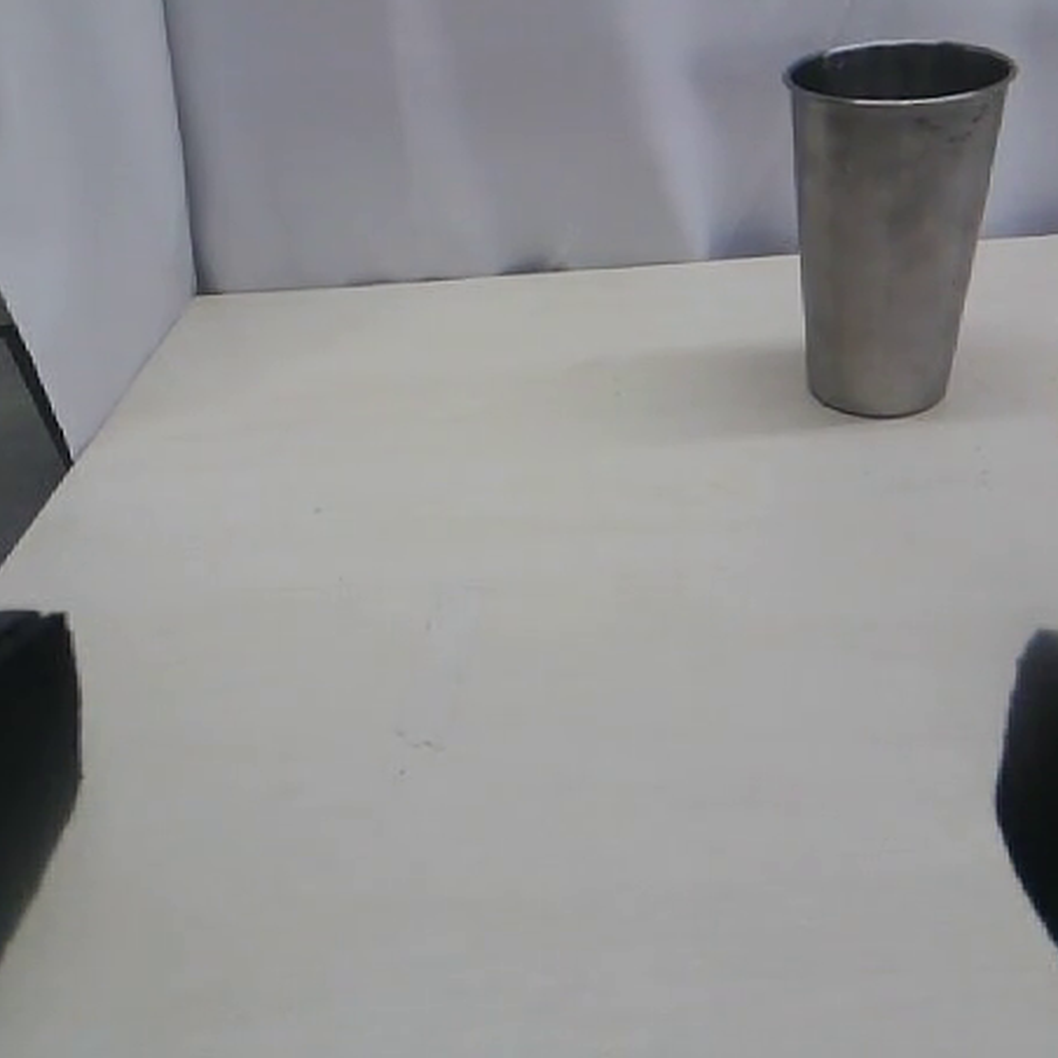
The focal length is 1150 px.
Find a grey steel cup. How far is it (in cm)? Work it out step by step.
Position in the image: (892, 221)
Edges: (898, 42), (911, 412)
Size in the image = √((911 - 898)² + (412 - 42)²) = 370 px
Real size ≈ 16.0 cm
Distance from the camera = focal length · real size / size in the image = 1150 · 16.0 / 370 = 49.7 cm
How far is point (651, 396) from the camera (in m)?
0.554
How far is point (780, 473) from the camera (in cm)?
48.7
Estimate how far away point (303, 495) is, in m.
0.511
